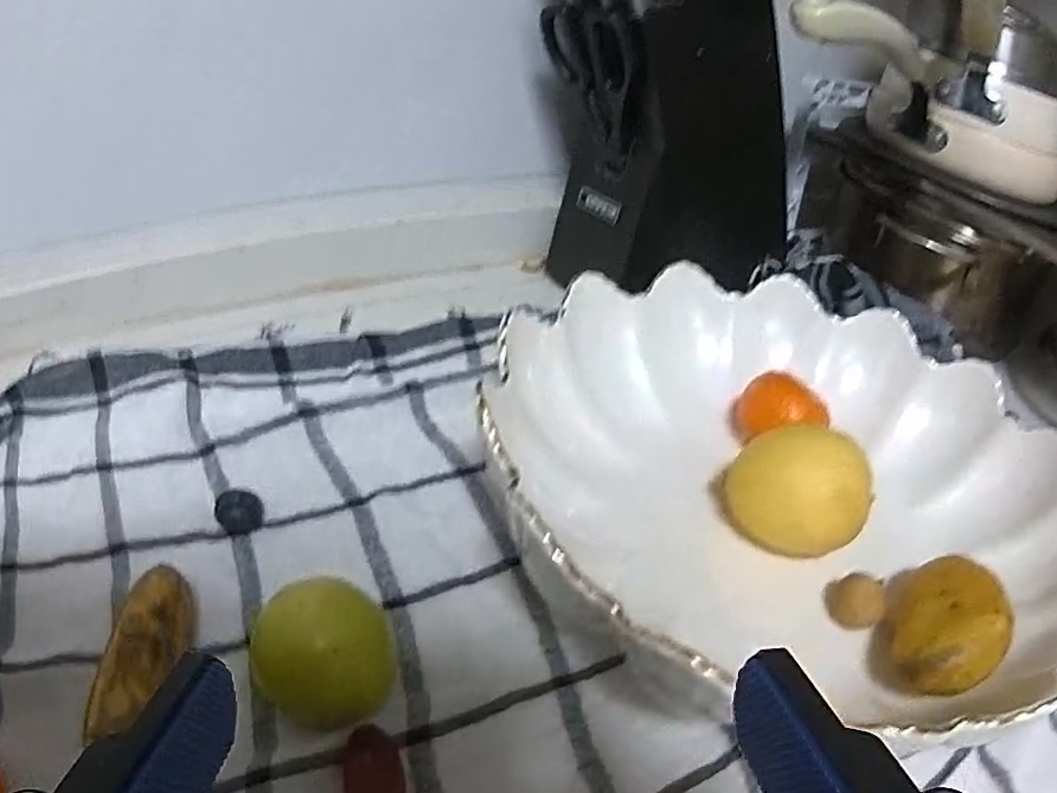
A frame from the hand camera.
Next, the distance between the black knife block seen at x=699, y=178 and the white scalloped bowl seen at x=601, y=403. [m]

Roughly 0.181 metres in a straight line.

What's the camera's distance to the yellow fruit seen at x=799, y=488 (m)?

The camera is 0.272 metres from the yellow fruit seen at x=799, y=488.

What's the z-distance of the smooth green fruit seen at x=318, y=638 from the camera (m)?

About 0.215 metres.

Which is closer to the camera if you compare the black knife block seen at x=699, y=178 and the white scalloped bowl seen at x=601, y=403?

That's the white scalloped bowl.

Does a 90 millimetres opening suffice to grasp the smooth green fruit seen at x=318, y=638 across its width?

Yes.

